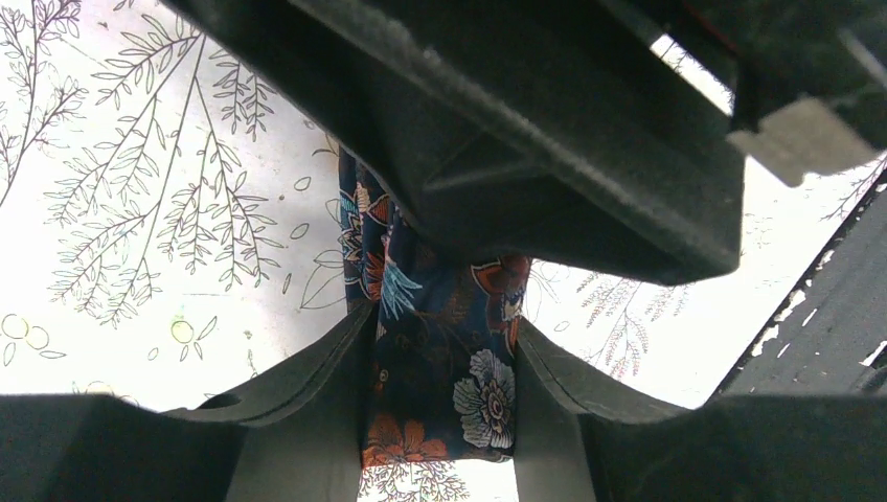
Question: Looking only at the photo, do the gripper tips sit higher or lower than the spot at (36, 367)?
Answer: Higher.

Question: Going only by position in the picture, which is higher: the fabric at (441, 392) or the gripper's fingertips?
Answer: The gripper's fingertips.

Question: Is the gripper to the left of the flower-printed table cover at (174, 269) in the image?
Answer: No.

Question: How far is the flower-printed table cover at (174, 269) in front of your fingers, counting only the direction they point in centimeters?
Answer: 1.1

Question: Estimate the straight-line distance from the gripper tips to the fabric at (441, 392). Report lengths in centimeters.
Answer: 4.0

